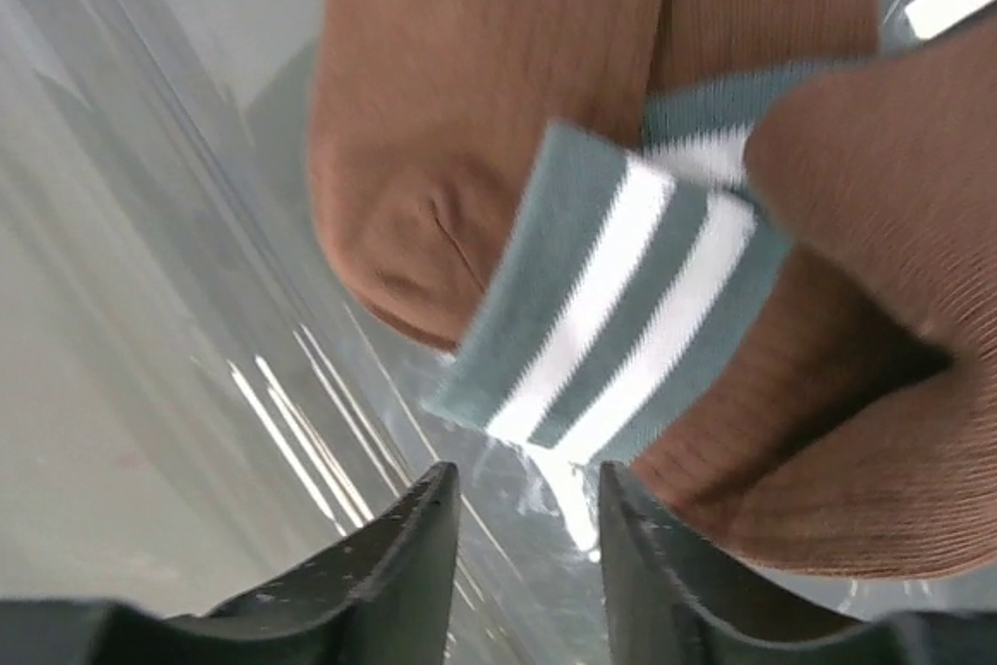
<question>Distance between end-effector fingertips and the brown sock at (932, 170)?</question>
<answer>Roughly 94 mm</answer>
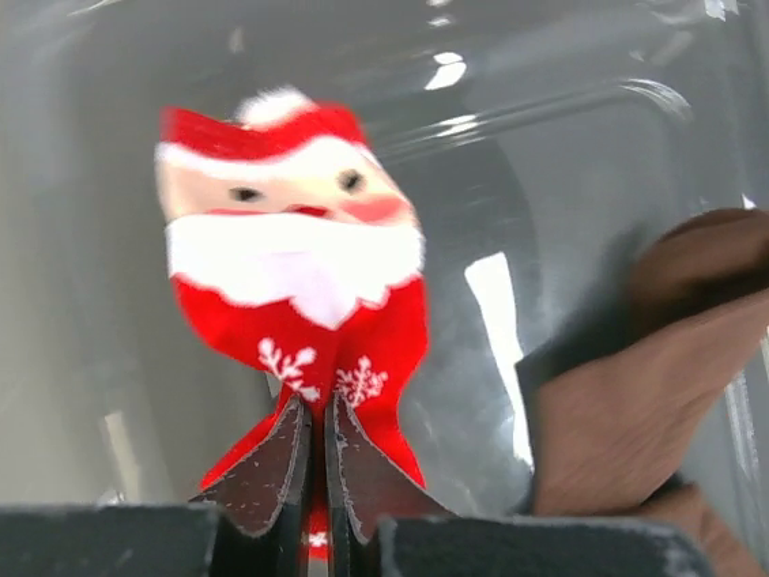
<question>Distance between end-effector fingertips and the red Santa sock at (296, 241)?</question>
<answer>Roughly 47 mm</answer>
